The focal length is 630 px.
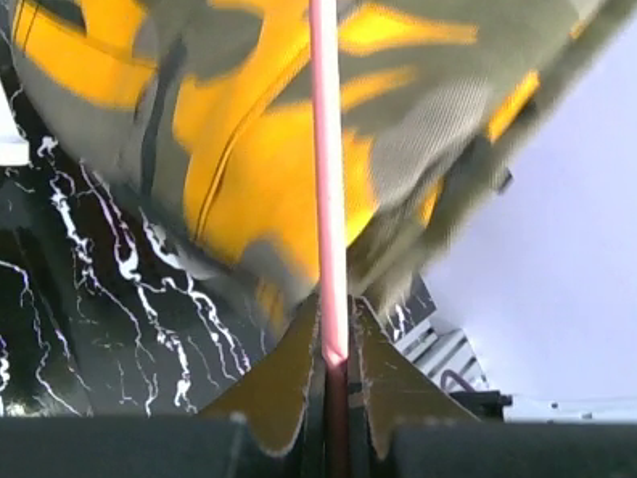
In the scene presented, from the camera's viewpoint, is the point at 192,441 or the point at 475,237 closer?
the point at 192,441

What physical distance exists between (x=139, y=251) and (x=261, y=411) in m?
0.443

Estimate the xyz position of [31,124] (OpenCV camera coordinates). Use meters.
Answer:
(-0.214, -0.085, 0.475)

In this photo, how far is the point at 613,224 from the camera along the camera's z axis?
745 millimetres

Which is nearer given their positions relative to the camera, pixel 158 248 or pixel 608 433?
pixel 608 433

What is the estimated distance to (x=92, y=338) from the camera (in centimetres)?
44.3

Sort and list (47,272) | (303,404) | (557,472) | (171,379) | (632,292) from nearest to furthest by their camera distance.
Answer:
(557,472) → (303,404) → (47,272) → (171,379) → (632,292)

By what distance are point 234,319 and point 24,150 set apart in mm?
219

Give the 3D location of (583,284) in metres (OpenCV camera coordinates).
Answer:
(0.336, 0.057, 0.778)

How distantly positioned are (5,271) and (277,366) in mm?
372

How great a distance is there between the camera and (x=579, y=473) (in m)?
0.032

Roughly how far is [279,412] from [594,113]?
0.750 m

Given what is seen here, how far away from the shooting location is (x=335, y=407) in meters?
0.089

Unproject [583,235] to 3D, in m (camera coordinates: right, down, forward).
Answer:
(0.330, -0.004, 0.765)

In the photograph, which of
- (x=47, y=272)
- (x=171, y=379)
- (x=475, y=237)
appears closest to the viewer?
(x=47, y=272)

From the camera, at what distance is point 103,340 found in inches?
17.67

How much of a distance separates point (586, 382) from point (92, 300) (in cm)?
63.5

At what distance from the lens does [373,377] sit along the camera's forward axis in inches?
3.68

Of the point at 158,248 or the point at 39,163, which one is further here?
the point at 158,248

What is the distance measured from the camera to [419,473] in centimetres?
3.3

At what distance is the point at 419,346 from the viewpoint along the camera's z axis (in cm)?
79.6

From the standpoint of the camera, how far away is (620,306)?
761mm

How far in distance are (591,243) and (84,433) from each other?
0.809 meters
